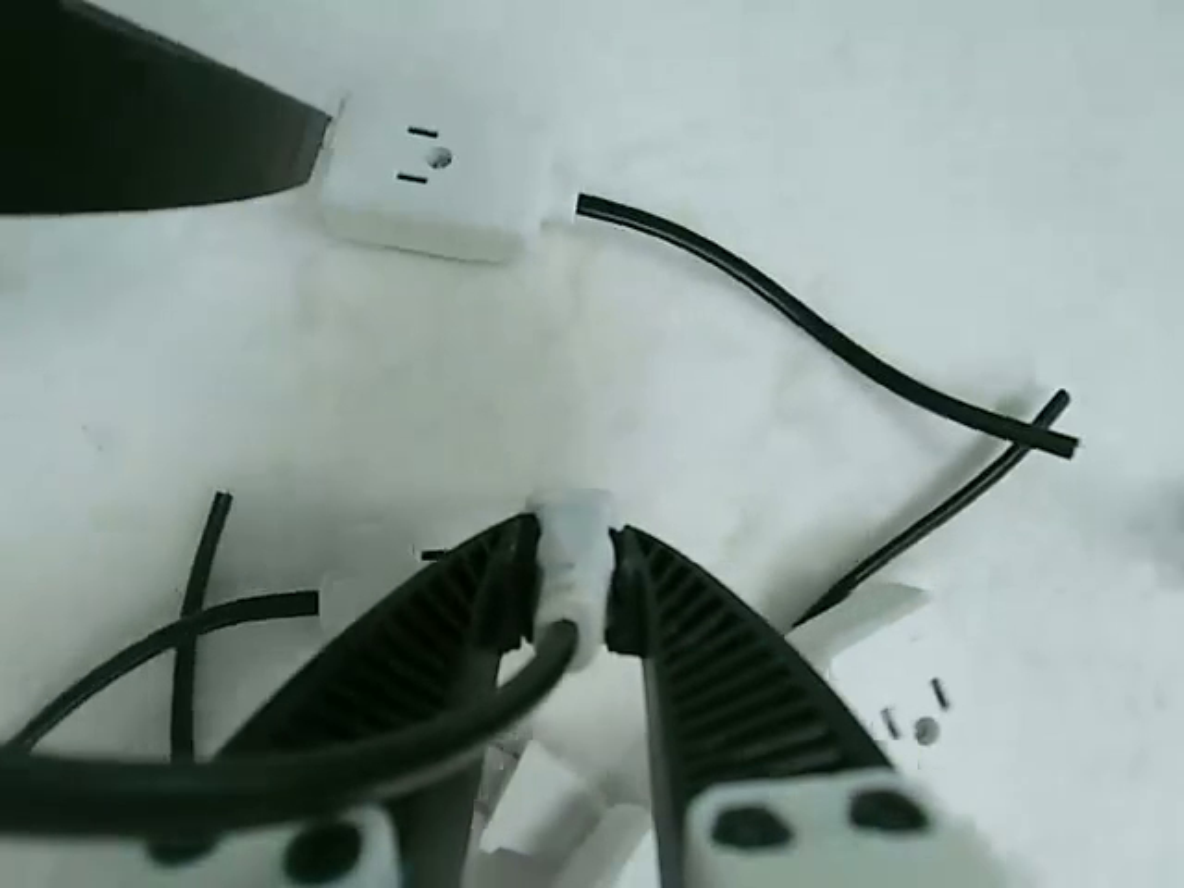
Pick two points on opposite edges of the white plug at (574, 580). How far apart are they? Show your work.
Real span: about 1.1 cm
Edges: (538, 581), (610, 580)
Apparent span = sqrt((610 - 538)^2 + (581 - 580)^2) = 72 px
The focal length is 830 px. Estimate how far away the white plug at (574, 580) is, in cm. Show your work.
Distance from the camera = focal length * real span / apparent span = 830 * 1.1 / 72 = 12.7 cm
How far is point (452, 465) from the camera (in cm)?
18.6
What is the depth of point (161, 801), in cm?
6.4
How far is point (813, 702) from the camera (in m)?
0.09
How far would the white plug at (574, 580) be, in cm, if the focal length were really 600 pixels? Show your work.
Distance from the camera = focal length * real span / apparent span = 600 * 1.1 / 72 = 9.2 cm
